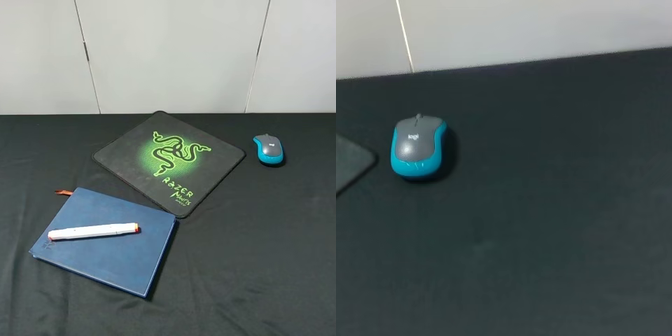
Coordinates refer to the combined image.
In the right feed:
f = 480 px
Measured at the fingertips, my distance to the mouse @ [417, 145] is 39.2 centimeters.
